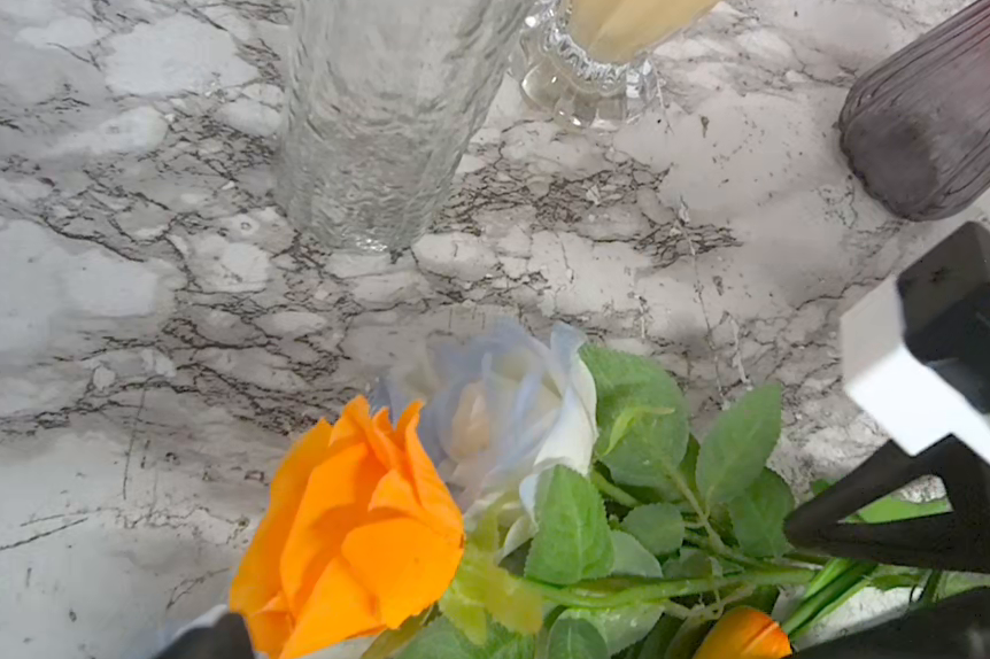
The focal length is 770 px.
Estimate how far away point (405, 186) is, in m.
0.298
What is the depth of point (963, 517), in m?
0.220
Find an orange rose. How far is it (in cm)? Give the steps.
Pixel: (356, 549)
Edges: (240, 564), (443, 486)
Span in pixels = √((443 - 240)² + (564 - 486)²) = 217 px
Physical span ≈ 5.7 cm
Distance from the camera = focal length · physical span / span in pixels = 770 · 5.7 / 217 = 20.2 cm
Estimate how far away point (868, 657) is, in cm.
20.8
